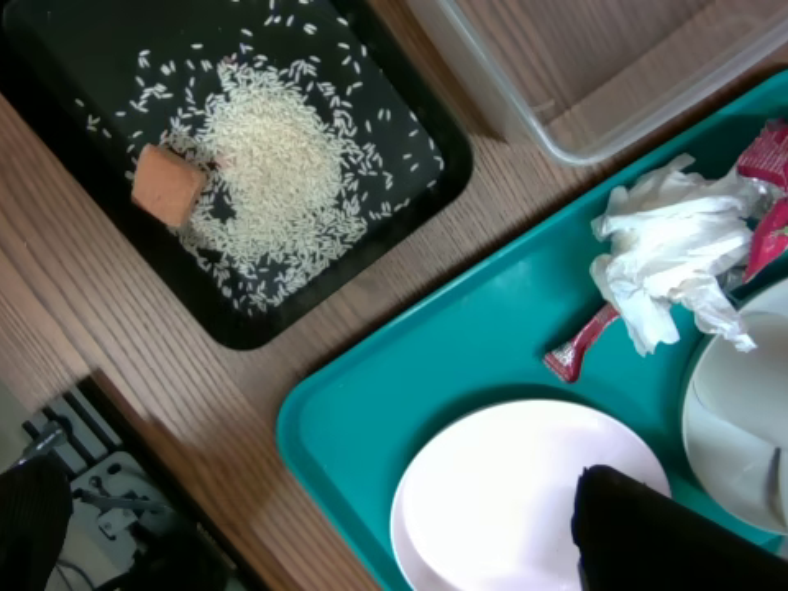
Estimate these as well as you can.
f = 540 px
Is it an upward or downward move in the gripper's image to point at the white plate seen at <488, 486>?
down
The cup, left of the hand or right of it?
right
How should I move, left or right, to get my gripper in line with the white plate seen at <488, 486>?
right
